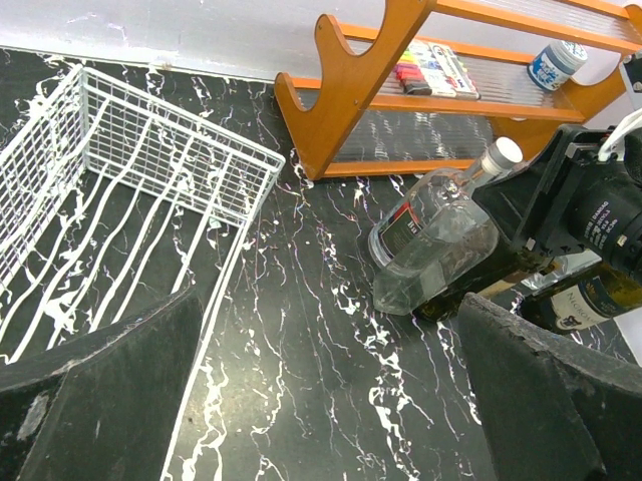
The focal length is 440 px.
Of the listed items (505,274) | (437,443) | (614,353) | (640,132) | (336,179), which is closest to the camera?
(640,132)

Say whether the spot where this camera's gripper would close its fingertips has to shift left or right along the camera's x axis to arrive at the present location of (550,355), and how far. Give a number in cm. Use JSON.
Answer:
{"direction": "right", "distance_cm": 4.5}

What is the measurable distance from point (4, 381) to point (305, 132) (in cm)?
57.6

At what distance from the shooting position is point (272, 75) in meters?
0.693

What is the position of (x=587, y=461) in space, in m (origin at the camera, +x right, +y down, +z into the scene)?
(0.046, 0.038, 0.072)

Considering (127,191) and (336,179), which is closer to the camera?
(127,191)

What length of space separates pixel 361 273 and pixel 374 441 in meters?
0.210

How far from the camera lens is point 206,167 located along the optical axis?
22.46 inches

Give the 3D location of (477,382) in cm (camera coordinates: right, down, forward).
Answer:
(4.7, 4.2, 12.7)

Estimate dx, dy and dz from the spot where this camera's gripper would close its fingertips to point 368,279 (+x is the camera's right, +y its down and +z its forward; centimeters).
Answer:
(6.3, 3.3, 43.7)

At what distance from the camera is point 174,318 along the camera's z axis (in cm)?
12.7

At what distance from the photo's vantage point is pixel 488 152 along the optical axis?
0.450 m

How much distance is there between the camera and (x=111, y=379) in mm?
92

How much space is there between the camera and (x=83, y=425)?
82 millimetres

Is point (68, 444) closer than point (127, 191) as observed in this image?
Yes

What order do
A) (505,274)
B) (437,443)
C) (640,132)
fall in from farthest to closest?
(437,443)
(505,274)
(640,132)

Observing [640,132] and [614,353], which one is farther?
[614,353]

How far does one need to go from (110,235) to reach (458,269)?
38.9cm

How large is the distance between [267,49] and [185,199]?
0.952 ft

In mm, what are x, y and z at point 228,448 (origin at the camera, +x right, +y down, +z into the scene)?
(-90, 203, 421)

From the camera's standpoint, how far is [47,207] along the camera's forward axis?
461 millimetres

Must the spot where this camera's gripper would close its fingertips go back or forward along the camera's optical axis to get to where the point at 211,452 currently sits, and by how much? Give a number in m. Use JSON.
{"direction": "forward", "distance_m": 0.264}

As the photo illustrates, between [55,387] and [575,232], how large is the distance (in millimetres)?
335

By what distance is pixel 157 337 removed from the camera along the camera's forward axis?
0.377 feet

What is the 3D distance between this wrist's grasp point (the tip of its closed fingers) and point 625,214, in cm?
23.7

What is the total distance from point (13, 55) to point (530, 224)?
0.613 m

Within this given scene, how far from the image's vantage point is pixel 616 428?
0.210 ft
